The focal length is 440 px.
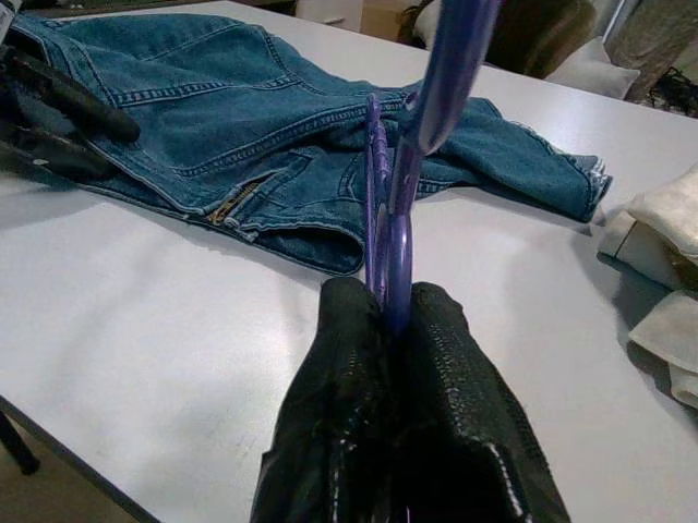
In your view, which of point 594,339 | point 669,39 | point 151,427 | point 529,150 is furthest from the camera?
point 669,39

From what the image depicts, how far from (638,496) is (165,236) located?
264mm

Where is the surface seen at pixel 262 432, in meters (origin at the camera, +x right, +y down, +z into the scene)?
(-0.034, 0.068, 0.174)

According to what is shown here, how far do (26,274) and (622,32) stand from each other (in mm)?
1404

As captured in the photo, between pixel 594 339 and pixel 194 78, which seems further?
pixel 194 78

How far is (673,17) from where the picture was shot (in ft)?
3.371

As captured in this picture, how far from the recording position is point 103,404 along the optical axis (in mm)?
177

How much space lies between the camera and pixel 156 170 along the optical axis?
290 millimetres

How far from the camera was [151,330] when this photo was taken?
207 millimetres

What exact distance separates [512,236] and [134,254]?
0.242 metres

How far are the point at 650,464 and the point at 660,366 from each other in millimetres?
63

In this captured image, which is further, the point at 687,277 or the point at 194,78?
the point at 194,78

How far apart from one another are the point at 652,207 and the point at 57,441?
30.3 centimetres

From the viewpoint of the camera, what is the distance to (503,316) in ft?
0.794

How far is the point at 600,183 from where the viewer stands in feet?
1.076

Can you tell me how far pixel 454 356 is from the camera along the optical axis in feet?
0.215

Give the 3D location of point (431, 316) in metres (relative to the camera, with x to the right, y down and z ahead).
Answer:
(0.014, 0.010, 0.075)

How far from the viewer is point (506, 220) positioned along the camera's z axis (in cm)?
32.1

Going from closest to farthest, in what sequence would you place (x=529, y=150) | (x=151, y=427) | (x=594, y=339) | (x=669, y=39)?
(x=151, y=427) → (x=594, y=339) → (x=529, y=150) → (x=669, y=39)

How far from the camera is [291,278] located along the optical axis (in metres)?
0.245

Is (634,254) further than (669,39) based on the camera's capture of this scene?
No

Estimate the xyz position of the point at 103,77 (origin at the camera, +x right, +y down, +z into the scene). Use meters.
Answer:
(-0.176, -0.131, 0.314)

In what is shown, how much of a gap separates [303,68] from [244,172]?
19.6 cm
